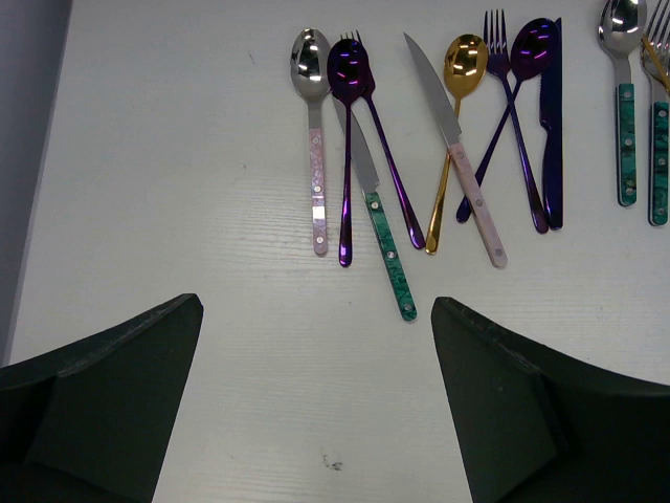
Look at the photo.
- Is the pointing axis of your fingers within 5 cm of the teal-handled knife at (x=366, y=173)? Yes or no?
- no
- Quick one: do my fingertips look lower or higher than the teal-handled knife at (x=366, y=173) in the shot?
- lower
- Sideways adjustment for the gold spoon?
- right by 12.5 cm
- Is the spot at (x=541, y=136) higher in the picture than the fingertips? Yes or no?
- yes
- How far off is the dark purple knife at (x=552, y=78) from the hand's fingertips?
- approx. 36.4 cm
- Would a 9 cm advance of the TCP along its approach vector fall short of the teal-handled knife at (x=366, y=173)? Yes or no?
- yes
